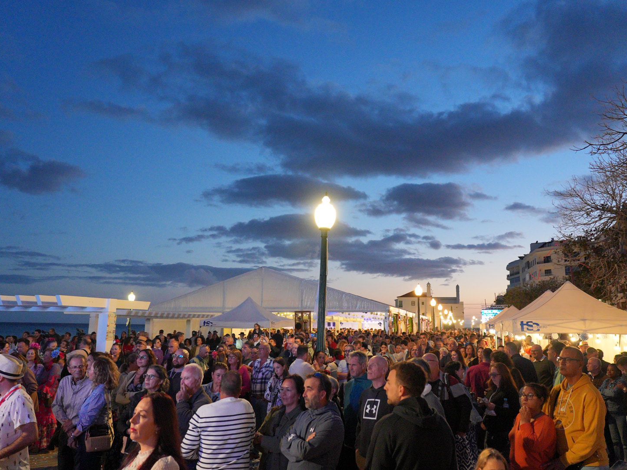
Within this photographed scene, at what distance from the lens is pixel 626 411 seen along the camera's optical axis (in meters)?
8.29

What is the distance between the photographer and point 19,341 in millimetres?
12800

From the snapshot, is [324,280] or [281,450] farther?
[324,280]

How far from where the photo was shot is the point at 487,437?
24.0ft

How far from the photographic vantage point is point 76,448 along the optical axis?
5.73 metres

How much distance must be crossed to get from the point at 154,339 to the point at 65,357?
17.8 feet

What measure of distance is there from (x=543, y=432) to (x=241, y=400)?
2697 millimetres

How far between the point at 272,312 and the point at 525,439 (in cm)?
2370

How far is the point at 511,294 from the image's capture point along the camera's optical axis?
63196 millimetres

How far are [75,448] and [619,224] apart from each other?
1478 cm

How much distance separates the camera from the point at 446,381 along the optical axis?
6.60m

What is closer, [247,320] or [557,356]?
[557,356]

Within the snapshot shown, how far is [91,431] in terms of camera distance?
566cm

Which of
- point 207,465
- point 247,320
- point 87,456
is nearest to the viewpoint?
point 207,465

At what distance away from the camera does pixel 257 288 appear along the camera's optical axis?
1086 inches

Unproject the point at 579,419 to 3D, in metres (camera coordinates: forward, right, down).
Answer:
(4.80, 2.42, 1.69)

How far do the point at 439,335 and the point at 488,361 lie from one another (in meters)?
12.7

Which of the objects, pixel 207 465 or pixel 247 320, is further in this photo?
pixel 247 320

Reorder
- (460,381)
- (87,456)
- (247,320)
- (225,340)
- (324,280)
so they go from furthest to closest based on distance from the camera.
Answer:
(247,320) → (225,340) → (324,280) → (460,381) → (87,456)

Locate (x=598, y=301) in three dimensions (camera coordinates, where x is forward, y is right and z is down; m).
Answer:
(13.26, 7.18, 1.67)

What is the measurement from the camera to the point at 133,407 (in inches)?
245

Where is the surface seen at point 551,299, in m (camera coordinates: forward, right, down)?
(13.66, 6.16, 1.68)

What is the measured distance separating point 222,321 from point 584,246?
39.8 ft
